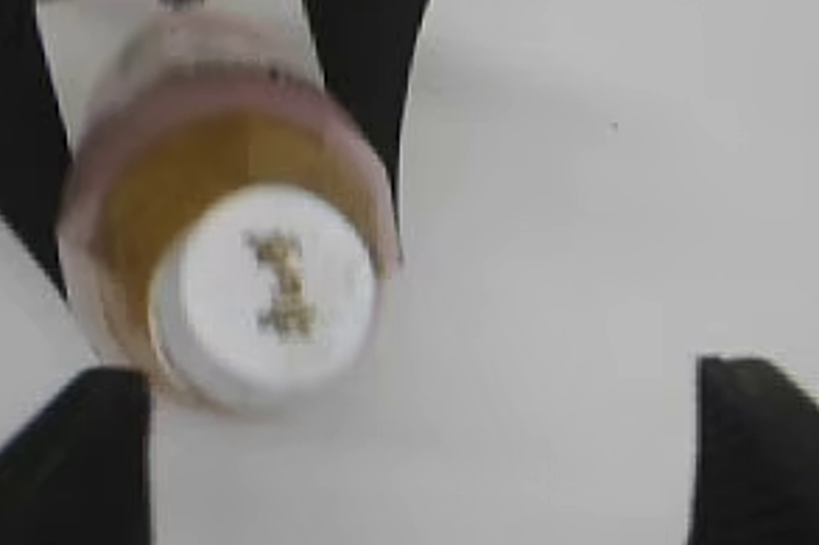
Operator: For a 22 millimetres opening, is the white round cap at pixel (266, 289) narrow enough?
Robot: no
